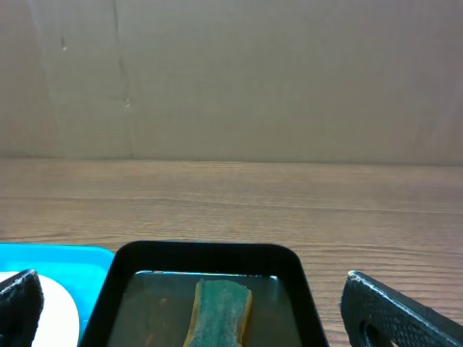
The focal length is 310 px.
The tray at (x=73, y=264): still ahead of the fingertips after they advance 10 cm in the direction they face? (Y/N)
Y.
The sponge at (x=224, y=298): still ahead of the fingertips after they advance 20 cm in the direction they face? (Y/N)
N.
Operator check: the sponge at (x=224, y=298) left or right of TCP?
right
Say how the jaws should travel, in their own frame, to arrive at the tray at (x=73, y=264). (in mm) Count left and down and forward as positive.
(139, 182, 218)
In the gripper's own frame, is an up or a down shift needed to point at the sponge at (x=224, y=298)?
down
